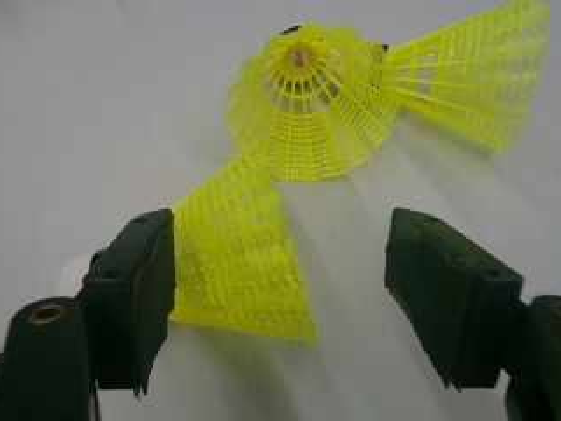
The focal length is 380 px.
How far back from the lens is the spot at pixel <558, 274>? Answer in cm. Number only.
15.9

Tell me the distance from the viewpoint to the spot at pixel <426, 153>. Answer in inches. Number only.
7.3

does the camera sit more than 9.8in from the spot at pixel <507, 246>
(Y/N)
N

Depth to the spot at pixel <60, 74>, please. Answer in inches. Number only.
7.4

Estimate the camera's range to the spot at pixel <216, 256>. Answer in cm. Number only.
9.3

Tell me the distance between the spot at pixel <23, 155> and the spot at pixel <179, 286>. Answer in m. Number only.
0.119

